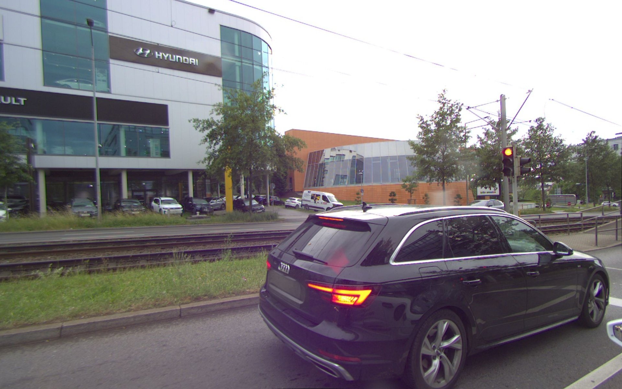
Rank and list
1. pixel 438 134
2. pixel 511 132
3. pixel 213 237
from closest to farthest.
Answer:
pixel 213 237, pixel 438 134, pixel 511 132

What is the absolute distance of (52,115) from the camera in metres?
27.1

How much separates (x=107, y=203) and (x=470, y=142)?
1679 inches

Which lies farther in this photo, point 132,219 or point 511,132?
point 511,132

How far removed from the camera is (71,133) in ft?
91.2

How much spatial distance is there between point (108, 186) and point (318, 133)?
41448mm

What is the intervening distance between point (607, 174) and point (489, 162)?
40.3m

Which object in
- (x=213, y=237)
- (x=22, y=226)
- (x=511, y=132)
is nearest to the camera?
(x=213, y=237)

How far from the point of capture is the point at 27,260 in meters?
7.06

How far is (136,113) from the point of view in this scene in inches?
1196

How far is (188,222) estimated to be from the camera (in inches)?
870

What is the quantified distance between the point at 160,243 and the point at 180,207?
19214 millimetres

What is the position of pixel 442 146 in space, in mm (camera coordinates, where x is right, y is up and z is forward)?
(15475, 5809, 38147)

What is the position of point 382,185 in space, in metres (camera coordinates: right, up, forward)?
(11.76, 1.82, 54.27)

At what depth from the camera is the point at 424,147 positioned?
36845 millimetres

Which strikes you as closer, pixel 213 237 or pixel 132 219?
pixel 213 237

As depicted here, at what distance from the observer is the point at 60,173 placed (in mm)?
34644

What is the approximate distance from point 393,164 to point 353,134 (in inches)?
447

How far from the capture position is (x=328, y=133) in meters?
69.6

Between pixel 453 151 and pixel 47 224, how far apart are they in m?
36.0

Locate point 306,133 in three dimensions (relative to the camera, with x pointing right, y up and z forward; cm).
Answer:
(-141, 1275, 6624)

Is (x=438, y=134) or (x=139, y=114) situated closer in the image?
(x=139, y=114)

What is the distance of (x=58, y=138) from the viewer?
27.4 m
